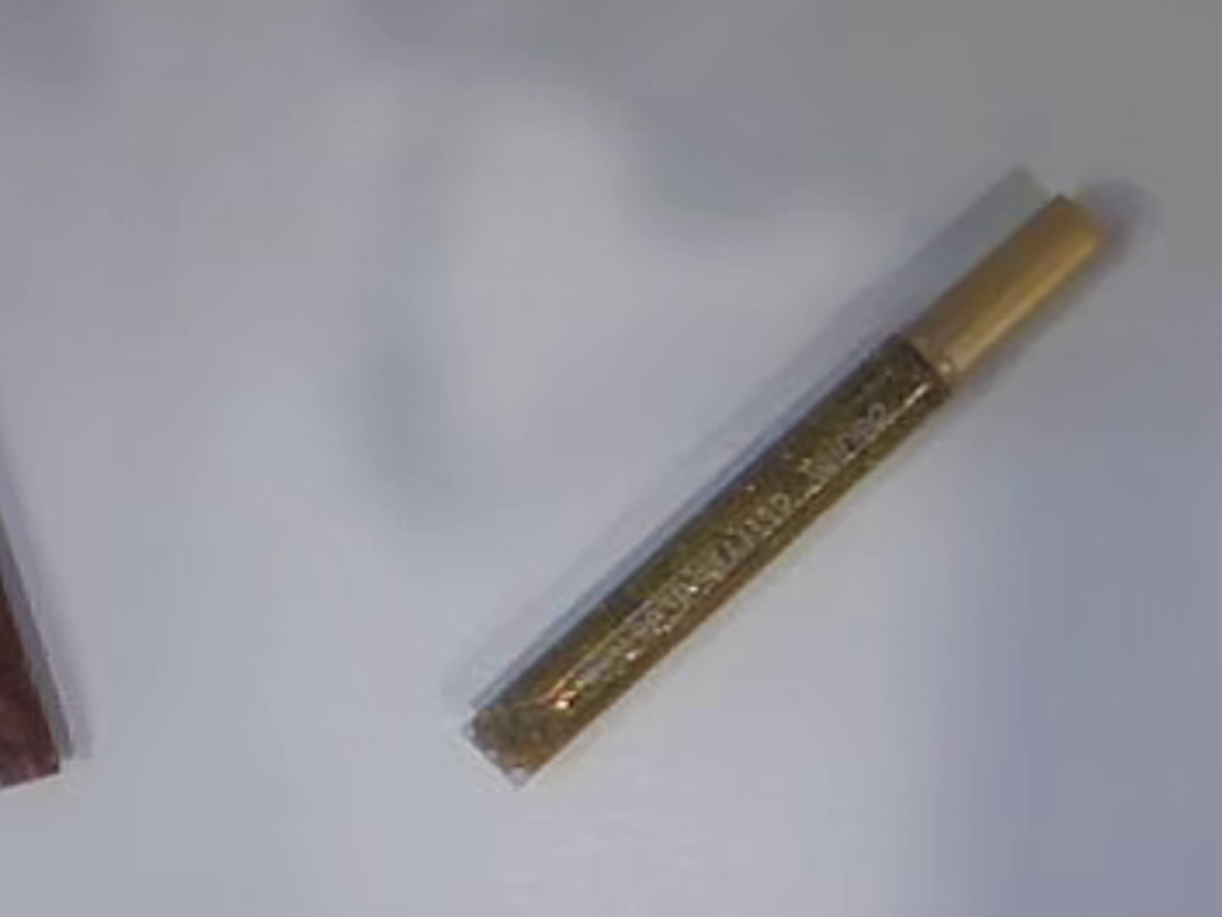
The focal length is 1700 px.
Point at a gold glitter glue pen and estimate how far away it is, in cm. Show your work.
Location: (897, 387)
Opposite edges: (488, 756), (1087, 213)
Span in the image = √((1087 − 488)² + (756 − 213)²) = 808 px
Real span ≈ 13.1 cm
Distance = focal length × real span / span in the image = 1700 × 13.1 / 808 = 27.6 cm
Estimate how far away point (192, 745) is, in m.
0.30
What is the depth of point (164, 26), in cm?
27.6
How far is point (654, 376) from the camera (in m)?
0.28
